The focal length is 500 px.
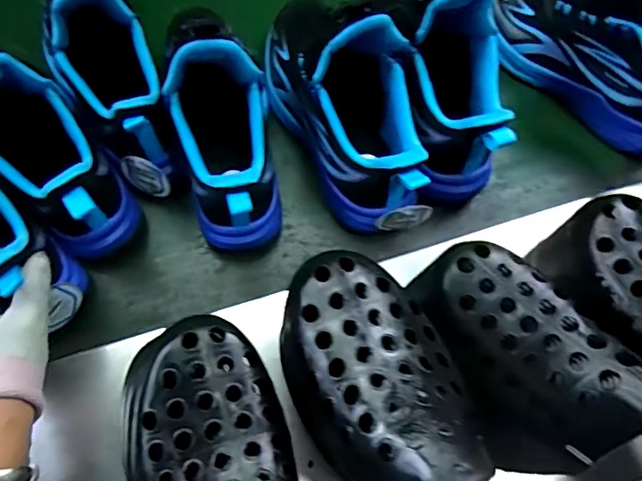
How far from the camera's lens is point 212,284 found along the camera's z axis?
1.492ft

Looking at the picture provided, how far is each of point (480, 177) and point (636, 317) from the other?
0.18 meters

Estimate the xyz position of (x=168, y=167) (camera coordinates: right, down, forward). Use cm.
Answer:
(-14.0, -6.6, 45.5)

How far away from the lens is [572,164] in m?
0.54

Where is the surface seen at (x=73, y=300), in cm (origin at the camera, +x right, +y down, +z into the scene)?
(-21.1, 5.1, 41.0)

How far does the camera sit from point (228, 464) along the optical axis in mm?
244

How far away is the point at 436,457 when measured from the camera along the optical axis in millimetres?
216

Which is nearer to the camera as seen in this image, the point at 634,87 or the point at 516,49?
the point at 634,87

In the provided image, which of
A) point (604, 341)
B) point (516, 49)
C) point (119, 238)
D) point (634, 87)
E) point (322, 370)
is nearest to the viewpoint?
point (322, 370)

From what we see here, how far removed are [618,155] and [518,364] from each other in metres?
0.33

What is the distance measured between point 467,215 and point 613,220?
0.17 metres

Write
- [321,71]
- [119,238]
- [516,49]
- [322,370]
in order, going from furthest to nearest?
[516,49]
[119,238]
[321,71]
[322,370]

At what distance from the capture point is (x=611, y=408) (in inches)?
11.43

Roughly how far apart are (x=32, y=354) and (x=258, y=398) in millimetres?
176

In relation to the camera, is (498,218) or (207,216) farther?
(498,218)

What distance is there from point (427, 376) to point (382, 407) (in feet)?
0.11

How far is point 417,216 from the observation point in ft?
1.46

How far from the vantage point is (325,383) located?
253mm

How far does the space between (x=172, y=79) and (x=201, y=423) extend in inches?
10.04

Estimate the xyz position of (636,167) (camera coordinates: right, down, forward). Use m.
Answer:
(0.320, -0.073, 0.538)

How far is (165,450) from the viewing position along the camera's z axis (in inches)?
9.89

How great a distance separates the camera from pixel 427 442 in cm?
22.2
